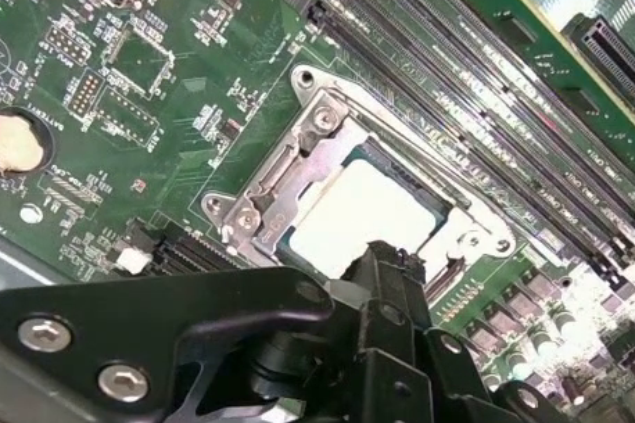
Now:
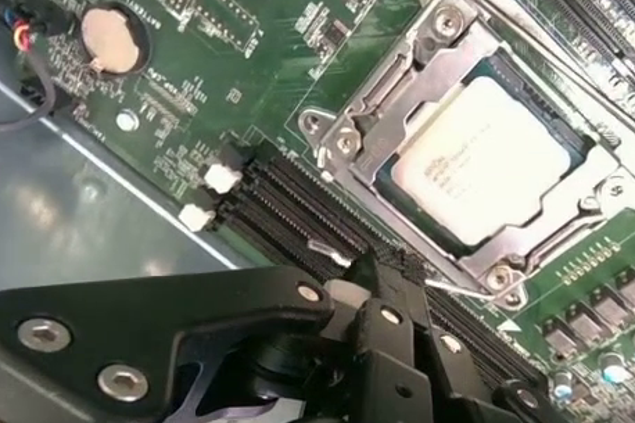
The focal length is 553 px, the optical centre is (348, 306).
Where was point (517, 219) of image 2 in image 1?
hidden
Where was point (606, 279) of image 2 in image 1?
[477, 313]
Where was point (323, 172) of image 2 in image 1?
[228, 247]
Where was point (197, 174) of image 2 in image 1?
[105, 258]
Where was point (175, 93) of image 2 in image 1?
[79, 186]
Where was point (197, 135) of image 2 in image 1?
[103, 222]
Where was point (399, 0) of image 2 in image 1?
[283, 102]
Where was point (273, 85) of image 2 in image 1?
[176, 174]
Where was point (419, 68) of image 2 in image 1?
[305, 155]
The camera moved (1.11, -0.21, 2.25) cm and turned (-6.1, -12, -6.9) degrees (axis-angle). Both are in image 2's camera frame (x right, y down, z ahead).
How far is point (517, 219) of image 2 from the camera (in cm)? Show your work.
Same point in image 1: hidden, so can't triangulate
Depth by eye ≈ 17.5 cm
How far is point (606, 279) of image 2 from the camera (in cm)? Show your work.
Same point in image 1: (477, 313)
Lens distortion: small
Without the rotation = (477, 313) rotated by (6.1, 12, 6.9) degrees = (610, 276)
Parallax in x = 610 − 606 = 4 px, too small to triangulate
Depth by eye ≈ 18.7 cm
